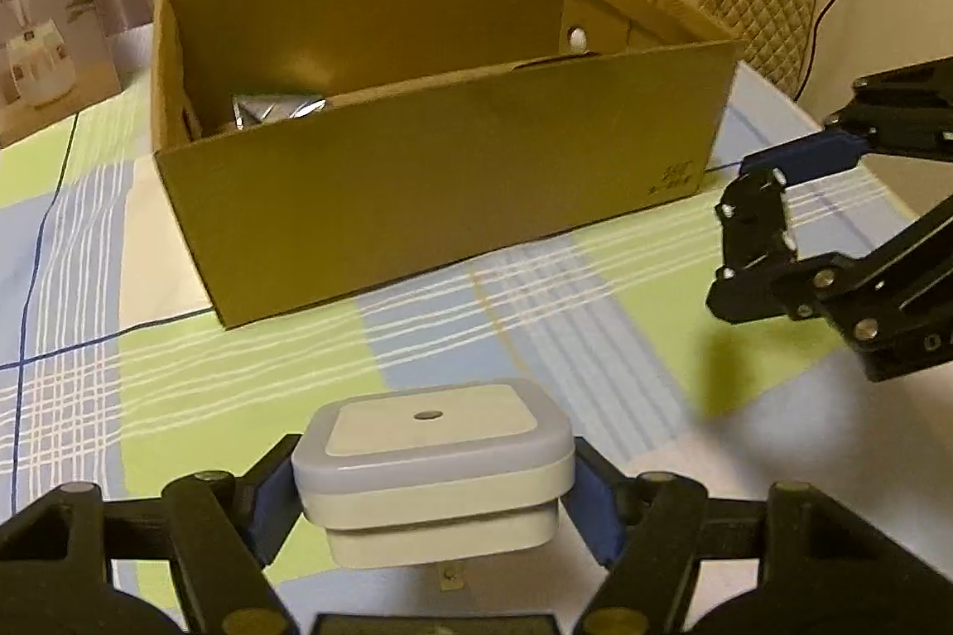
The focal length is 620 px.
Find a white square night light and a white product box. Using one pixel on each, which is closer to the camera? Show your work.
White square night light: at (437, 461), depth ≈ 11.7 cm
White product box: at (26, 21), depth ≈ 40.1 cm
Depths: 11.7 < 40.1
Answer: white square night light
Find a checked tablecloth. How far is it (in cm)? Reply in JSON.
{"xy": [64, 288], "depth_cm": 35.7}
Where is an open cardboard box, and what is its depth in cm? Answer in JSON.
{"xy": [437, 171], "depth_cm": 30.7}
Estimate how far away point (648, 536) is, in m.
0.08
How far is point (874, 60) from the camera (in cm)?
78.2
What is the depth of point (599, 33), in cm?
45.6
